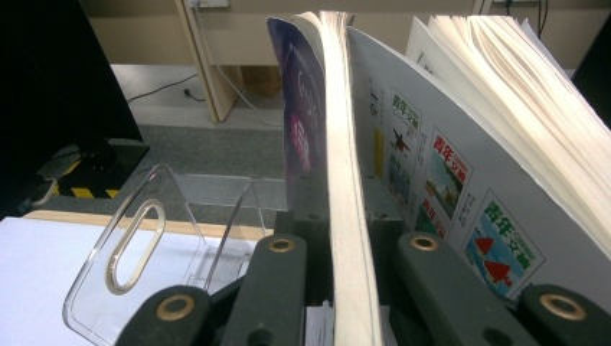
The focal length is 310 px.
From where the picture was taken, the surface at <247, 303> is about 0.053 m away.
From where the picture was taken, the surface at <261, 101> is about 1.871 m away.
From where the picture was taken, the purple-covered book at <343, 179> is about 0.085 m away.
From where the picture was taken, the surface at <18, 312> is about 0.337 m away.
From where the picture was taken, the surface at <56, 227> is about 0.417 m away.
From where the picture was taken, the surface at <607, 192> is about 0.075 m away.
